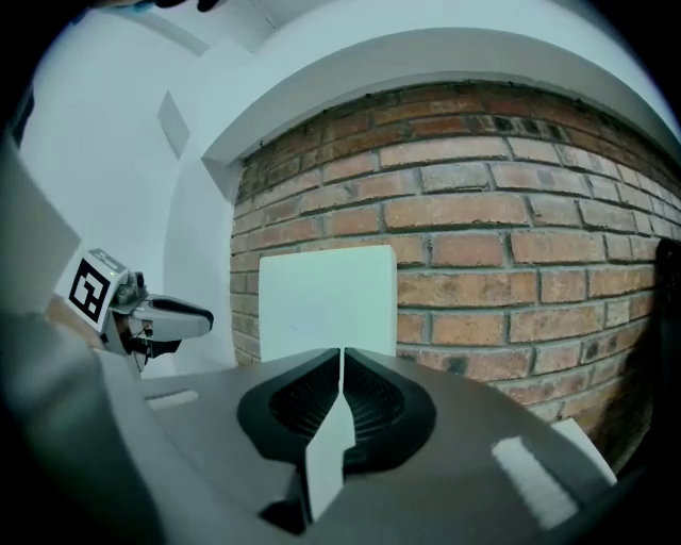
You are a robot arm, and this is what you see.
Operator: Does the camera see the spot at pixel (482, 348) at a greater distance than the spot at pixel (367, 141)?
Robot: No
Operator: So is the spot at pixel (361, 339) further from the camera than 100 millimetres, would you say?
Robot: Yes
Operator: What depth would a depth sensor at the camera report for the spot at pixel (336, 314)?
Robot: About 204 millimetres
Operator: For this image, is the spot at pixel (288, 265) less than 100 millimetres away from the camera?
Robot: No
